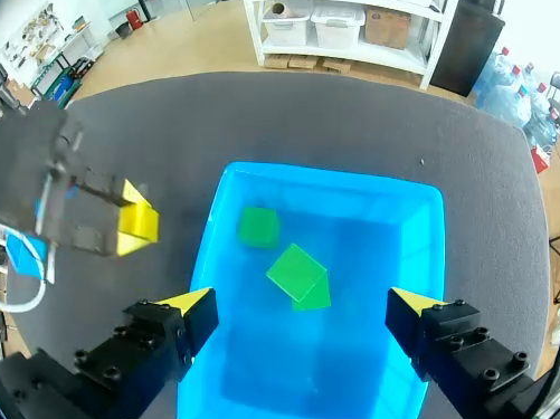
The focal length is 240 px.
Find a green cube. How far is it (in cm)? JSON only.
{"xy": [259, 230], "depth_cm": 20.6}
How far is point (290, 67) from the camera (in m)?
1.359
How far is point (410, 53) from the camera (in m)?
1.171
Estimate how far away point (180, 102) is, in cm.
31.4
